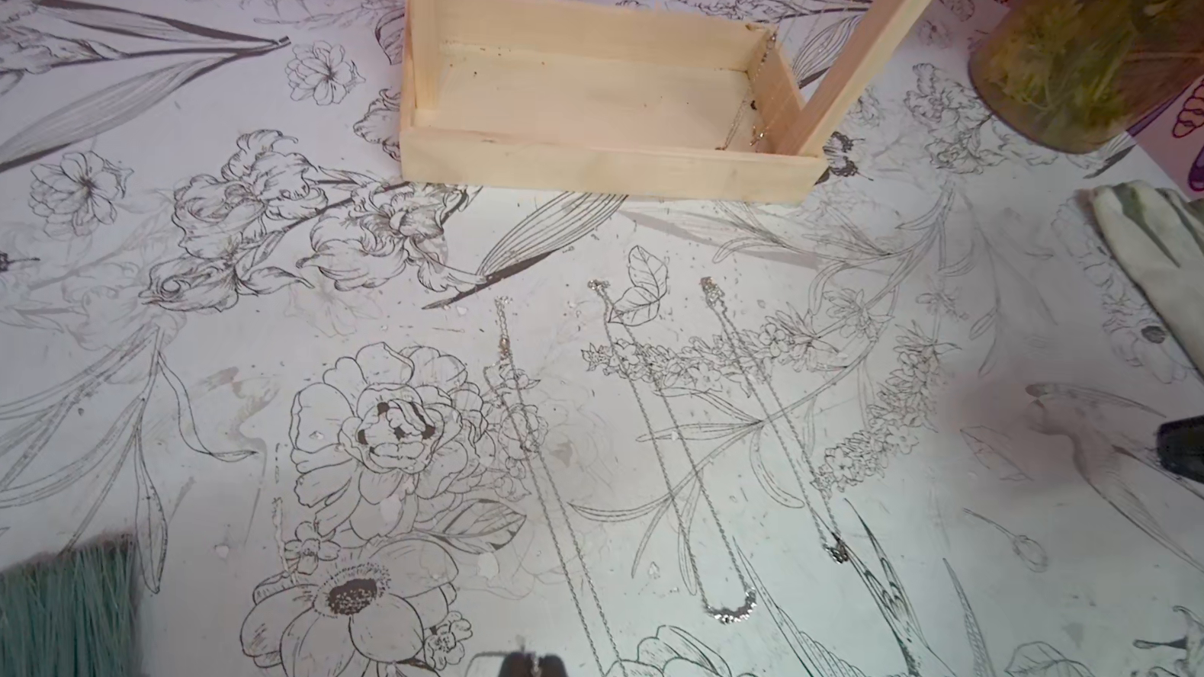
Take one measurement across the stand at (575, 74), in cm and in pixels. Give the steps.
Physical size ≈ 30.5 cm
Edge pixels: (402, 74), (874, 74)
Apparent size = 874 - 402 = 472 px
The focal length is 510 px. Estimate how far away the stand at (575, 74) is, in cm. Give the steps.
Depth = focal length · physical size / apparent size = 510 · 30.5 / 472 = 33.0 cm
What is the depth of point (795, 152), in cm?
37.2
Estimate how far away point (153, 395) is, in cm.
27.1
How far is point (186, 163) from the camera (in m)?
0.333
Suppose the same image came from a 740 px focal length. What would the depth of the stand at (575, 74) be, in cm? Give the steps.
Depth = focal length · physical size / apparent size = 740 · 30.5 / 472 = 47.8 cm
